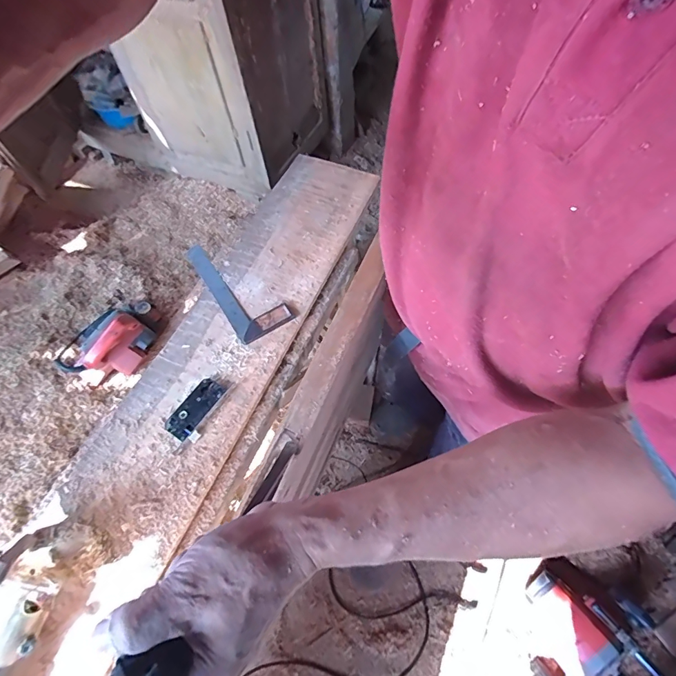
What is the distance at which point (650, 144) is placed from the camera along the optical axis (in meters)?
0.162

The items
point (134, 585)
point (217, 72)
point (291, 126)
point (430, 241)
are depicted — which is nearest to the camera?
point (430, 241)

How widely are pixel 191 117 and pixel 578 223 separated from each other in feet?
4.858

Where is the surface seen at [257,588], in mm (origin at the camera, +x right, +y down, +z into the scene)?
(-43, 134, 221)

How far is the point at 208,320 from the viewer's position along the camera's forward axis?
89.5cm

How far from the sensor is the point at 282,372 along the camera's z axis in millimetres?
861

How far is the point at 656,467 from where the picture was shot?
230 mm

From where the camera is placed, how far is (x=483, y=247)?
0.842 ft

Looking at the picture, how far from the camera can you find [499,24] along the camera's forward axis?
0.183 meters

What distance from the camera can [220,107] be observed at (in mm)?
1269

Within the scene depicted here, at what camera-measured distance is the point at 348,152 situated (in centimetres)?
197.0

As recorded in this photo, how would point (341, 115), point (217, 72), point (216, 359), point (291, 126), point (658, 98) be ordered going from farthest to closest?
point (341, 115), point (291, 126), point (217, 72), point (216, 359), point (658, 98)

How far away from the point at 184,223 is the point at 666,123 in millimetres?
1604

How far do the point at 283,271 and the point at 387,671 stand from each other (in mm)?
996

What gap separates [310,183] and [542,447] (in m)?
0.980

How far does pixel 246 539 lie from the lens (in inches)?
9.09

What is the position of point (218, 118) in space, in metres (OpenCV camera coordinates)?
(-0.382, -0.699, 1.316)

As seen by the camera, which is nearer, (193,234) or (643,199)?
(643,199)

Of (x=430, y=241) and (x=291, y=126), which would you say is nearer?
(x=430, y=241)

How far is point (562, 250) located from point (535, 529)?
15.8 cm

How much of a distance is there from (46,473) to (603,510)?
49.31 inches

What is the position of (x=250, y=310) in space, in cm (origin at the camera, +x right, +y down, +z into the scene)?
(-19.2, -6.1, 90.2)
